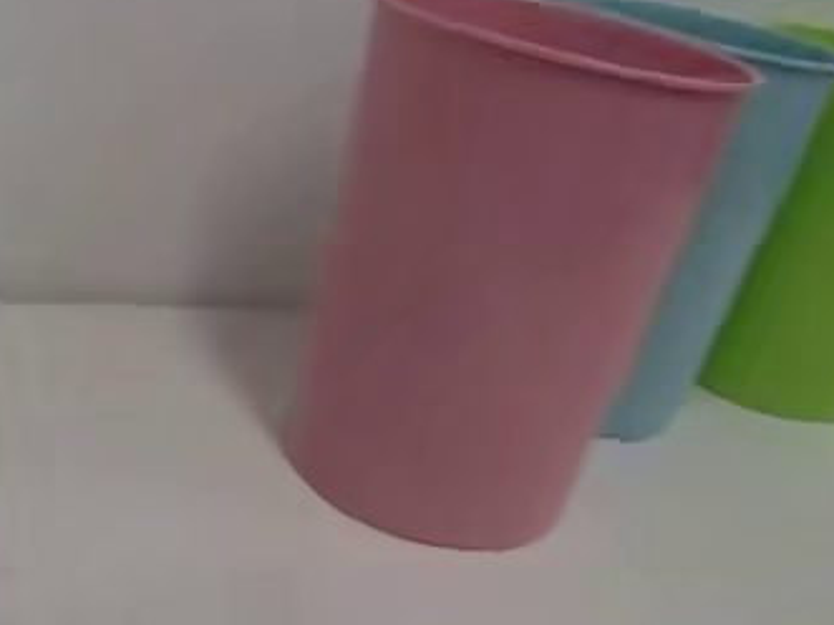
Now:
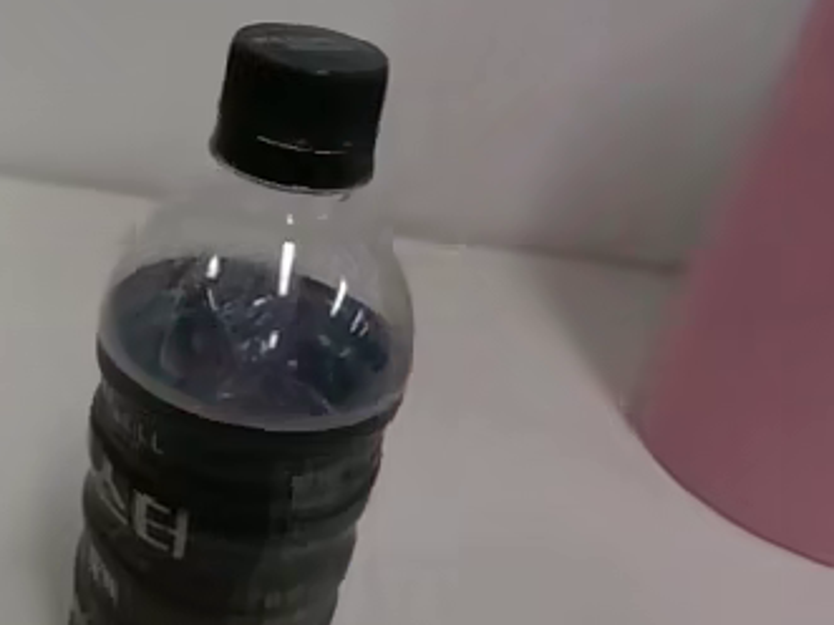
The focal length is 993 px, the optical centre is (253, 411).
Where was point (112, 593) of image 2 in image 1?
out of view
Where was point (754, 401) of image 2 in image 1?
[364, 421]
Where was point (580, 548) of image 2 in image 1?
[235, 572]
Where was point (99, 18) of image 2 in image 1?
out of view
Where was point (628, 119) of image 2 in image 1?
[256, 180]
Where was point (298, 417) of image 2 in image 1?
out of view
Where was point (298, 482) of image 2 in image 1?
out of view
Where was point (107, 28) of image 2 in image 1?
out of view
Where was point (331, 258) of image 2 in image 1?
out of view
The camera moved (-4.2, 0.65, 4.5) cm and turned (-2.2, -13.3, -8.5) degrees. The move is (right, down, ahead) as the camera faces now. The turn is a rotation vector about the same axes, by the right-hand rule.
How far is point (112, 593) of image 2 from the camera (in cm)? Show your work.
Match in image 1: out of view, so can't triangulate
Depth by eye ≈ 23.8 cm
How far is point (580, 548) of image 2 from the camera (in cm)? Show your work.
Match in image 1: (235, 572)
Lens distortion: small
With the camera's turn undone = (235, 572) rotated by (2.2, 13.3, 8.5) degrees = (446, 549)
Parallax in x = 446 - 580 = -134 px
Pixels from centre = 446 - 253 = 193 px
Depth = (focal length * move right - pixels from centre * move ahead) / parallax = (993 * (-4.2) - 193 * 4.5) / (-134) = (-4170.6 - 868.5) / (-134) = -5039.1 / (-134) = 37.6 cm
